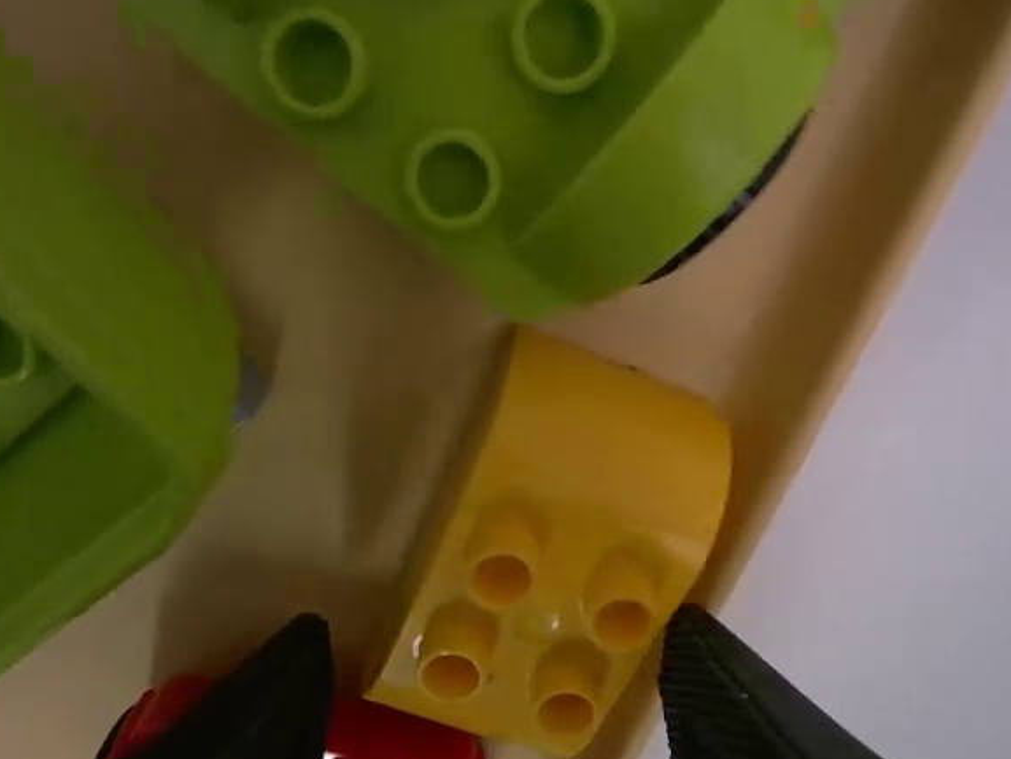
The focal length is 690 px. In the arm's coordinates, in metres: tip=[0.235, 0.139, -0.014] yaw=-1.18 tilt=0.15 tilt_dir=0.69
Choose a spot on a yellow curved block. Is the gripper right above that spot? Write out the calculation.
Yellow curved block: at (596, 454)
Where the gripper would land: (500, 647)
Gap right in the image ≈ 0.012 m
Gap up in the image ≈ 0.031 m
Image right, in the arm's axes = (cos(yaw), sin(yaw)) = (cos(-1.18), sin(-1.18)) = (0.381, -0.925)
Image up, in the arm's axes = (-sin(yaw), cos(yaw)) = (0.925, 0.381)
Move = gap right × image right + gap up × image up = 0.012 × (0.381, -0.925) + 0.031 × (0.925, 0.381) = (0.033, 0.001) m
New position = tip + move = (0.235, 0.139) + (0.033, 0.001) = (0.268, 0.140) m
Length of the move = √(0.033² + 0.001²) = 0.033 m
Lined up (within 0.02 m)? 0.033 ≥ 0.02, so no
